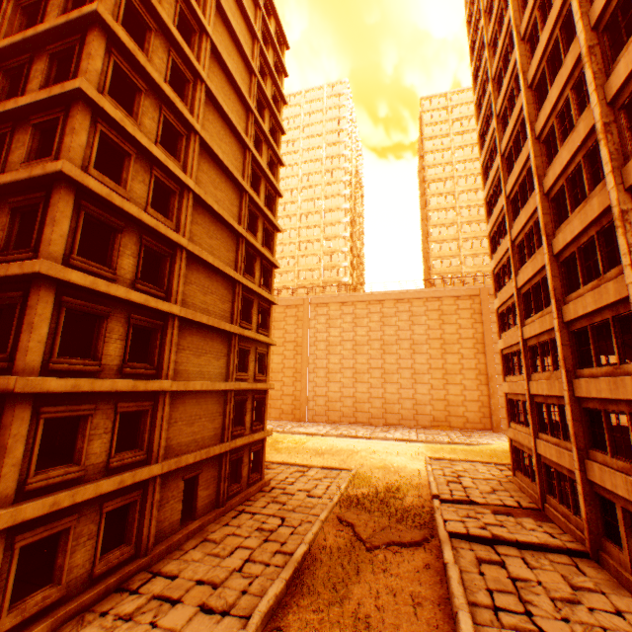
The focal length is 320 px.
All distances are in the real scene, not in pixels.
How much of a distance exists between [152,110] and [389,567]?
787 inches

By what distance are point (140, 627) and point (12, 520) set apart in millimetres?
4379

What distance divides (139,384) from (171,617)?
22.5 feet

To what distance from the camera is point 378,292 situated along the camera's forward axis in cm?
4647

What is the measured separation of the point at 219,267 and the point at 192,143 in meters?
5.90

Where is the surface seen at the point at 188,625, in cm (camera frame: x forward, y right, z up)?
(867, -351, -850)

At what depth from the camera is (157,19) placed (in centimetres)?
1323

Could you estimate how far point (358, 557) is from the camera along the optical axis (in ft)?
38.5

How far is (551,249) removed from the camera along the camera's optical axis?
46.1ft

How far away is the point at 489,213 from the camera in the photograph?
24.7 metres

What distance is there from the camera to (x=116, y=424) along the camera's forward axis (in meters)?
10.7

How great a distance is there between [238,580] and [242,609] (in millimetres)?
1438

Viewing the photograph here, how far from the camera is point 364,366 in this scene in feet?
147

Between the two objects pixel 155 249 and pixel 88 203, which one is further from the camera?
pixel 155 249

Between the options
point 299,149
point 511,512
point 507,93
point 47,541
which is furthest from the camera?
point 299,149

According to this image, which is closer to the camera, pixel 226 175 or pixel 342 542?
pixel 342 542

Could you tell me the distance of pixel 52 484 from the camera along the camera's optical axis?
8719mm

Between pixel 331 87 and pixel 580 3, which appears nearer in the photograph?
pixel 580 3

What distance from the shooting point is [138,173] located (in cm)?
1216

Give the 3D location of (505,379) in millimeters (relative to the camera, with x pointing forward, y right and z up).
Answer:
(22156, 13259, -4466)

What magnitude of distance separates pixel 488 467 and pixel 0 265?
3031 centimetres

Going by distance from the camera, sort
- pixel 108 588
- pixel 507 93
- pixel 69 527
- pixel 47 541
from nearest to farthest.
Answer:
pixel 69 527 → pixel 108 588 → pixel 47 541 → pixel 507 93

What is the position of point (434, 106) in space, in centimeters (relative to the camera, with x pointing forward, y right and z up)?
(6072, 2286, 4032)
